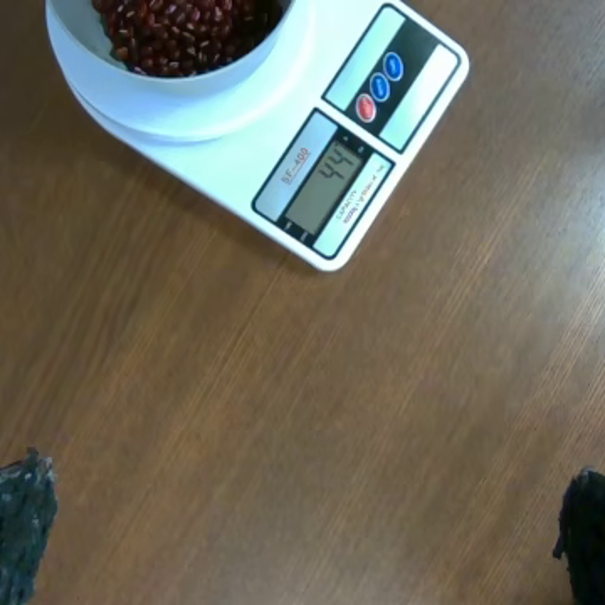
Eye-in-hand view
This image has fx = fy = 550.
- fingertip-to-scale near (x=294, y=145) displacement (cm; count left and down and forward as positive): (1.2, -1.7, 24.2)
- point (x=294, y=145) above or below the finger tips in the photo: above
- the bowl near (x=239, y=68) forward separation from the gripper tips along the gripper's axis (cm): 20.3
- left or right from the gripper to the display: right
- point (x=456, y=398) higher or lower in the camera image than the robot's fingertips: higher
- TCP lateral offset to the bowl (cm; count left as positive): 3.6
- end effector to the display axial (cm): 24.1
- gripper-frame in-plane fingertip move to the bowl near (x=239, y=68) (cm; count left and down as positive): (3.6, -5.9)
